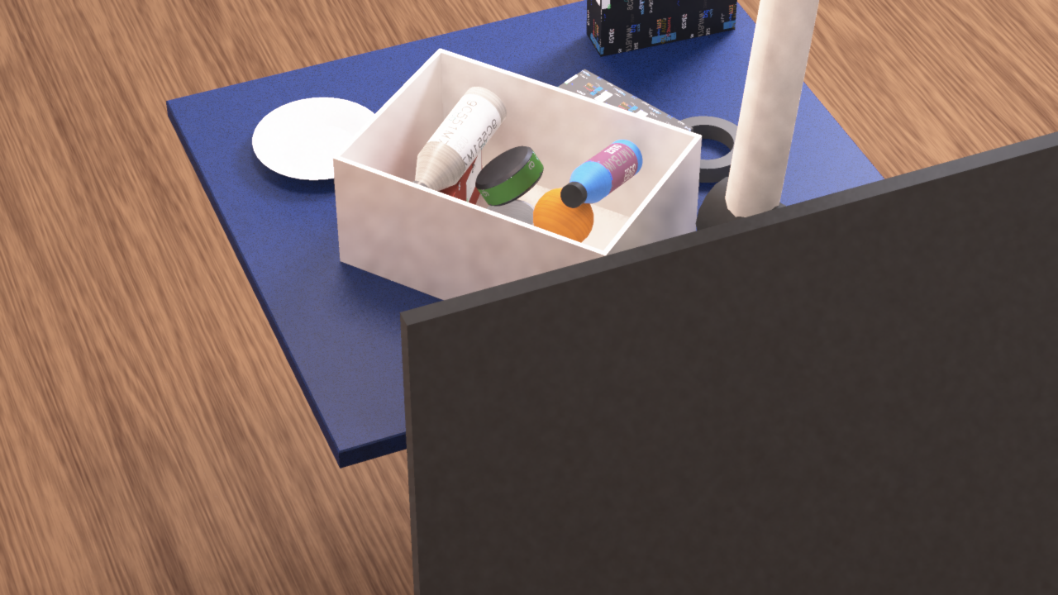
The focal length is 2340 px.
Give me the range from the camera to the plate at x=307, y=135. 3.19 m
Distance, the bottle at x=459, y=139 to the plate at x=307, y=135? 0.34 m
camera to the spot at pixel x=1002, y=15 distance pls 4.76 m
In the actual world, the spot at pixel x=8, y=39 is how far from the spot at pixel x=139, y=58? 0.28 m
Find the depth of the bottle at x=459, y=139. 2.93 m
In this image, which is closer: the spot at pixel x=8, y=39 or the can at x=509, y=176? the can at x=509, y=176
Checking: how far is the spot at pixel x=1002, y=15 from the can at x=509, y=176? 2.15 m
